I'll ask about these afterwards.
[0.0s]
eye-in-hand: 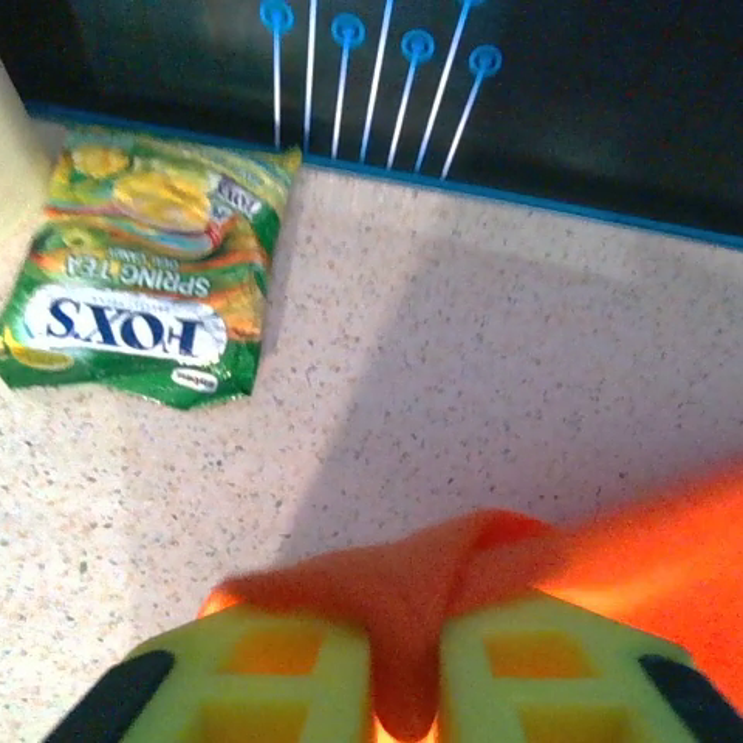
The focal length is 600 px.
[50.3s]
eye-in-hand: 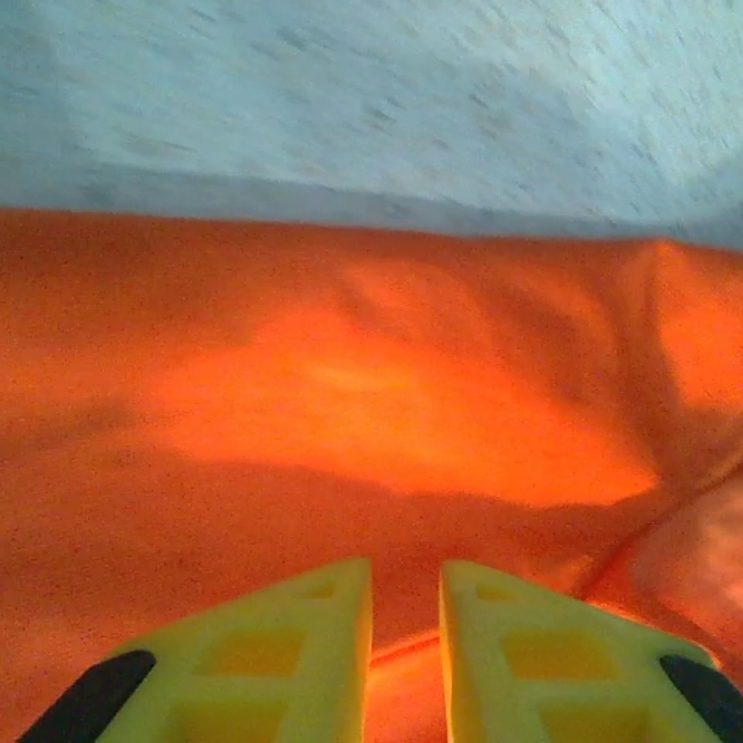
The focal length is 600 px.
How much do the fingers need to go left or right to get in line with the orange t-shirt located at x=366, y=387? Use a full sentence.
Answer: The side offset from the fingertips to the orange t-shirt located at x=366, y=387 works out to 0.011m to the left.
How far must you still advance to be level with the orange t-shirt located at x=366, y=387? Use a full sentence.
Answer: Projected onto the approach axis, the distance from the fingertips to the orange t-shirt located at x=366, y=387 comes to 0.079m.
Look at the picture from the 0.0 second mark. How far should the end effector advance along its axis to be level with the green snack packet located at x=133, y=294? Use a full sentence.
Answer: The fingertips would come level with the green snack packet located at x=133, y=294 after a forward move of 0.221m.
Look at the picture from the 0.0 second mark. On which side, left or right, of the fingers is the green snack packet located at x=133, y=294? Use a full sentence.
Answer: To line up with the green snack packet located at x=133, y=294, the gripper must shift left.
